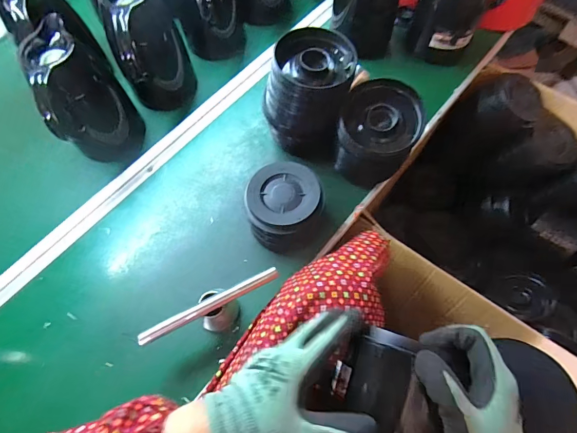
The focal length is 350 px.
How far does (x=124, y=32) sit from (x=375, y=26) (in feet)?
1.534

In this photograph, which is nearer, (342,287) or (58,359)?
(342,287)

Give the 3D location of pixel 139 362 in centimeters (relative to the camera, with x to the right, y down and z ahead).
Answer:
(-21.7, 21.4, 51.3)

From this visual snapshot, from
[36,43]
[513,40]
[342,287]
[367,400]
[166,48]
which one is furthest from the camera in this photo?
[513,40]

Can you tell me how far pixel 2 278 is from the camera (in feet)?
1.820

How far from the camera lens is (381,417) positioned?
1.091 ft

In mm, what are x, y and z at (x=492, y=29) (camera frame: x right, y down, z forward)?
(446, -410, 768)

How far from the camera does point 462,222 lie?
0.817 metres

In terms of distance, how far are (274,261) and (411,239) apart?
417 mm

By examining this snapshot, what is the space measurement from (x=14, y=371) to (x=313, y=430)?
1.560 ft

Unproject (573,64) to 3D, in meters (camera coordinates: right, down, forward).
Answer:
(1.171, -0.623, 1.441)

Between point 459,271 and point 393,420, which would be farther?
point 459,271

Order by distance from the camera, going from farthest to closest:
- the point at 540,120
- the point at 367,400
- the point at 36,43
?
the point at 540,120 → the point at 36,43 → the point at 367,400

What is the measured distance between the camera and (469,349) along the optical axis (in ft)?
1.077

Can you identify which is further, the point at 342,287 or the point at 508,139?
the point at 508,139

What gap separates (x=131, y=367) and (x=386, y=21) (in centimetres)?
77.0

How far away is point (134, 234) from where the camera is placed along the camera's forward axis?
0.589m

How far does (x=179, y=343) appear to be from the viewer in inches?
20.37

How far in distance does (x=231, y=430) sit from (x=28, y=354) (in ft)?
1.325

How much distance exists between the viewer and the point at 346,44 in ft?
1.750

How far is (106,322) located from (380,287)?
0.471 meters

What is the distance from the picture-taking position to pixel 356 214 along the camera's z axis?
1.973ft

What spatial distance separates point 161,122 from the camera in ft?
2.324
